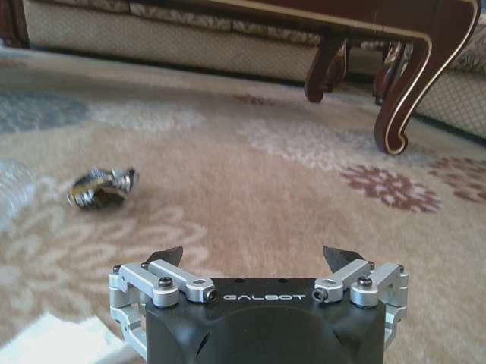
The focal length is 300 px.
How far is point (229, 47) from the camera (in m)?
1.717
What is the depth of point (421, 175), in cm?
75.0
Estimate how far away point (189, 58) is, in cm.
173.6
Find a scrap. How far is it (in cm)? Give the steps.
Position in the image: (101, 189)
Endpoints: (69, 190), (132, 187)
Apparent size = √((132 − 69)² + (190 − 187)²) = 63 px
Actual size ≈ 8.6 cm
Distance = focal length × actual size ÷ apparent size = 300 × 8.6 ÷ 63 = 41.0 cm
